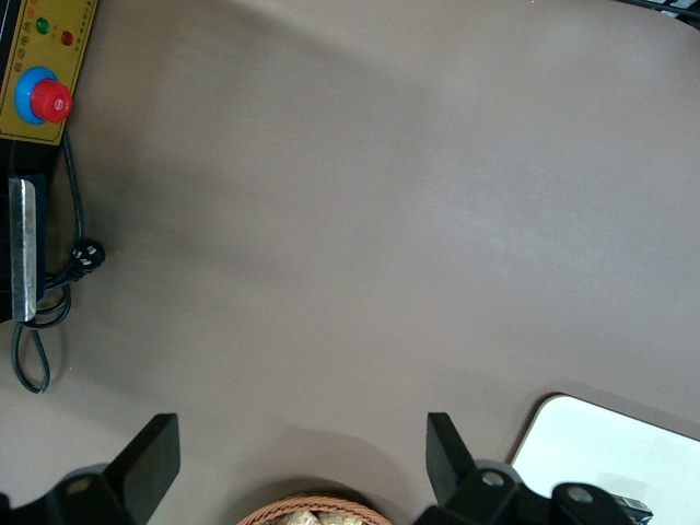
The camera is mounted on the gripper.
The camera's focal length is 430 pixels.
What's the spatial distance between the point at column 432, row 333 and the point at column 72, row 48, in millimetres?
516 millimetres

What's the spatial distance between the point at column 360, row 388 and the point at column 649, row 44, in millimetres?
519 millimetres

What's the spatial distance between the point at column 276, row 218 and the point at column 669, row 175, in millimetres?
465 millimetres

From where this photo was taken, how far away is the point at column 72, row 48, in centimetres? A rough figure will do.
45 centimetres

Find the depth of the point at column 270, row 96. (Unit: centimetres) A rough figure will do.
48 centimetres

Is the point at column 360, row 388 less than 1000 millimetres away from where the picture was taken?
yes

